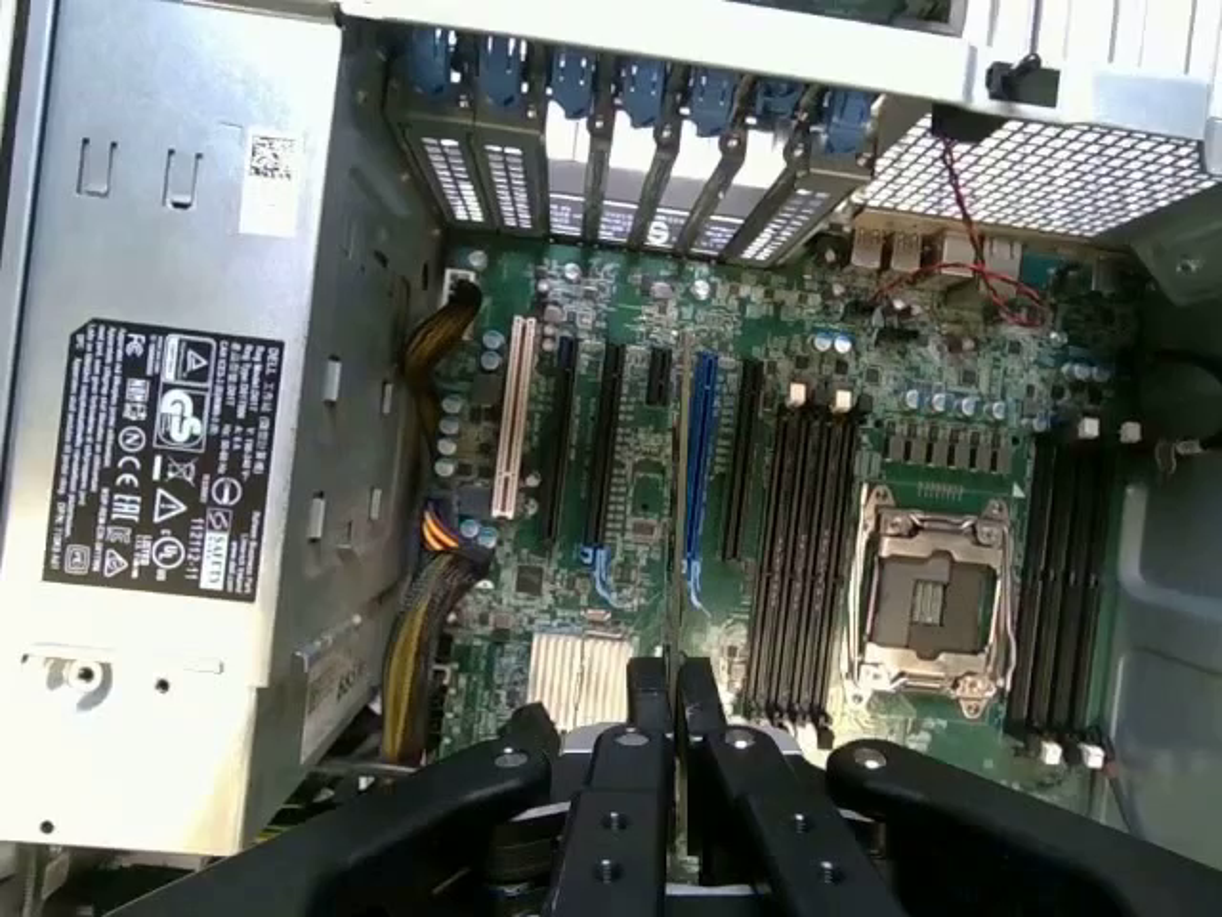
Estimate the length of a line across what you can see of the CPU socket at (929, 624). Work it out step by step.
True span ~ 8.1 cm
Edge pixels: (922, 690), (943, 514)
Apparent span = sqrt((943 - 922)**2 + (690 - 514)**2) = 177 px
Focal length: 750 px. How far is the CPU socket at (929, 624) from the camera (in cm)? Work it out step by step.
Depth = focal length * true span / apparent span = 750 * 8.1 / 177 = 34.3 cm
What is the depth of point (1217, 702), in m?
0.293
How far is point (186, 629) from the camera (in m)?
0.181
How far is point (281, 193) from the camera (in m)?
0.182
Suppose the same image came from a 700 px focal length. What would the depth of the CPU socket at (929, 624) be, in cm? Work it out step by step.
Depth = focal length * true span / apparent span = 700 * 8.1 / 177 = 32.0 cm
